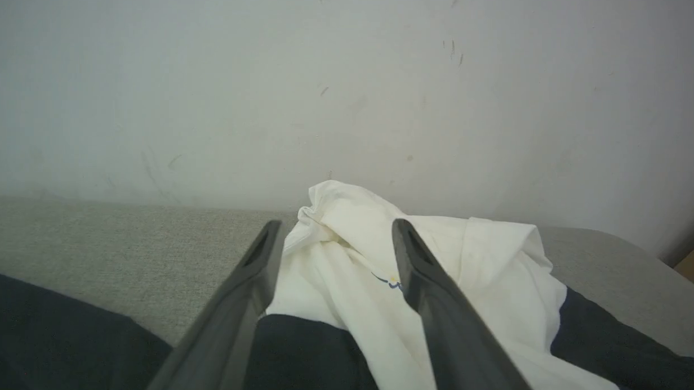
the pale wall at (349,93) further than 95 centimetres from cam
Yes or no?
no
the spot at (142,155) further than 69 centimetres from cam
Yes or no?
no
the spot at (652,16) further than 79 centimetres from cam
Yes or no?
no
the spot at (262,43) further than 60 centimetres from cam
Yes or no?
no
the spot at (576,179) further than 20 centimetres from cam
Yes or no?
yes
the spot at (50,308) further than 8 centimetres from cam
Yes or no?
yes
